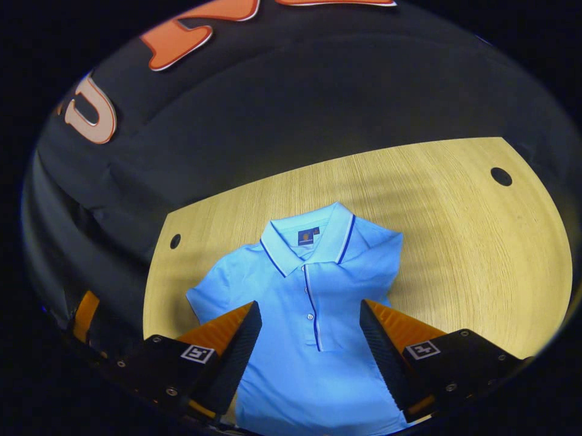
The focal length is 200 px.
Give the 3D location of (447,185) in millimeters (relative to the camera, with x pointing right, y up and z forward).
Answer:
(292, 73, 274)

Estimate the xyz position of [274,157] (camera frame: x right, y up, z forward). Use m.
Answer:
(-0.039, 0.155, 0.421)

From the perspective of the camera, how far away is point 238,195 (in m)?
0.51

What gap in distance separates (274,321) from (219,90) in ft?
1.40

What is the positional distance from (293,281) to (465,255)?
27.8 centimetres

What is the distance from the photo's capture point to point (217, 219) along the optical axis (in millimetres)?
488

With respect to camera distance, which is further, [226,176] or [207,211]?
[207,211]

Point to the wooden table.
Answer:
(479, 254)

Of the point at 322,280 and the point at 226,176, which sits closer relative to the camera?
the point at 322,280

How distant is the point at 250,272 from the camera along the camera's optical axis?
33.9 cm

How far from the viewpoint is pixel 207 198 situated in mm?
565

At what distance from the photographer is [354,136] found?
35.4cm

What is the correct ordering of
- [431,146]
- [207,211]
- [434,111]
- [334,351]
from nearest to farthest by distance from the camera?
[334,351]
[434,111]
[431,146]
[207,211]

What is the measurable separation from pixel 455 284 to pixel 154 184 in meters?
0.68

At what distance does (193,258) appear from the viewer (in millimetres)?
442

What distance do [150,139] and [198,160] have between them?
0.438 ft

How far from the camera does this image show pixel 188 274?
16.44 inches

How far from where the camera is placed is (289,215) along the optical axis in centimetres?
38.8

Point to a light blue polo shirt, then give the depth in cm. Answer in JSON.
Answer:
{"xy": [304, 351], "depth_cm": 21.6}
